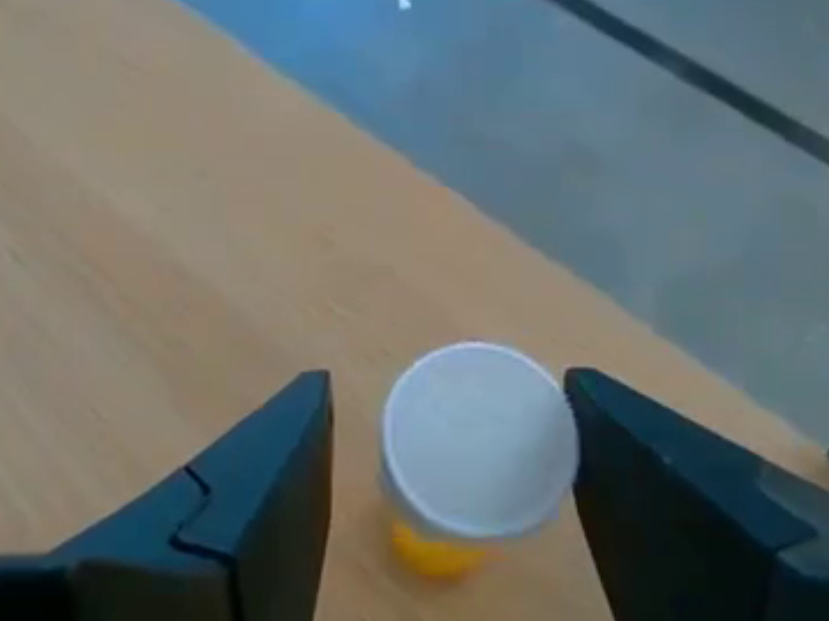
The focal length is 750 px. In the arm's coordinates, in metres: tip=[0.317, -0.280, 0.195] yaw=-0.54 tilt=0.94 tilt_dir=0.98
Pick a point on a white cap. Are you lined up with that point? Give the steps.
White cap: pixel (479, 465)
Where the gripper would land if it went straight down: (463, 398)
Gap right in the picture ≈ 0.000 m
Gap up in the picture ≈ -0.014 m
Picture right, in the arm's axes = (cos(yaw), sin(yaw)) = (cos(-0.54), sin(-0.54)) = (0.858, -0.514)
Picture up, in the arm's axes = (-sin(yaw), cos(yaw)) = (0.514, 0.858)
Move = gap right × picture right + gap up × picture up = 0.000 × (0.858, -0.514) + (-0.014) × (0.514, 0.858) = (-0.007, -0.012) m
New position = tip + move = (0.317, -0.280) + (-0.007, -0.012) = (0.310, -0.292) m
Length of the move = √((-0.007)² + (-0.012)²) = 0.014 m
Lined up (within 0.02 m)? 0.014 < 0.02, so yes
